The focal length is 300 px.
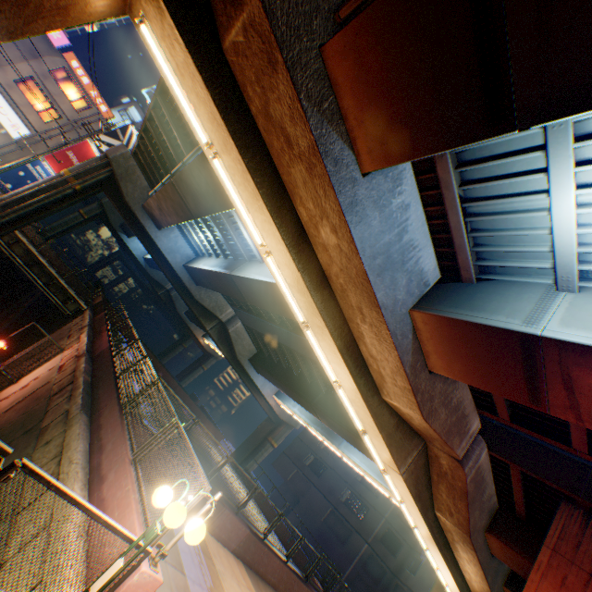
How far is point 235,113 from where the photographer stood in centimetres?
558

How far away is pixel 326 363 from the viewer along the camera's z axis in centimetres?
899

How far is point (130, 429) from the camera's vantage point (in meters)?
7.58

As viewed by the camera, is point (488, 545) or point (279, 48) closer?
point (279, 48)

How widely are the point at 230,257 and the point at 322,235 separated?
14.1 m

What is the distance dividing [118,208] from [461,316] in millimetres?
25375

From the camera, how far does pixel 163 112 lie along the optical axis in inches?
573

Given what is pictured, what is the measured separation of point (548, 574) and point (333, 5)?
13876 mm

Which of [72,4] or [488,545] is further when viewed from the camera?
[488,545]

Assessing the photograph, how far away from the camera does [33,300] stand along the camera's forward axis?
122 ft

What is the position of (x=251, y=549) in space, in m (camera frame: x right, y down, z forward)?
(-1.85, 10.49, 12.23)

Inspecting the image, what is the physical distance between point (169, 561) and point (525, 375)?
29.9 ft

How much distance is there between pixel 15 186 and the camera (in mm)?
28531

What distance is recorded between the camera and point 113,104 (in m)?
53.0

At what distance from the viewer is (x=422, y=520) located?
12.0 m

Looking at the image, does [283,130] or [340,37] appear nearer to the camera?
[340,37]

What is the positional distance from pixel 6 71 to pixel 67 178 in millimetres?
16446

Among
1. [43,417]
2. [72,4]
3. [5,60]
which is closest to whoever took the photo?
[72,4]

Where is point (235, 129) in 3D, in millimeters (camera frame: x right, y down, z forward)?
(-1151, -3153, 5621)

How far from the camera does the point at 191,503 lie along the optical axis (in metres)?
4.91

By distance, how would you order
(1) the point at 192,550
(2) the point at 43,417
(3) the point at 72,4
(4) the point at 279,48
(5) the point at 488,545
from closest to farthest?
(4) the point at 279,48 < (3) the point at 72,4 < (1) the point at 192,550 < (2) the point at 43,417 < (5) the point at 488,545

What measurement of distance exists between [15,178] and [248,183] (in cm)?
3493

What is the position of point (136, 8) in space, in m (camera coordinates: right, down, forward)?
(-2.90, -5.22, 5.38)
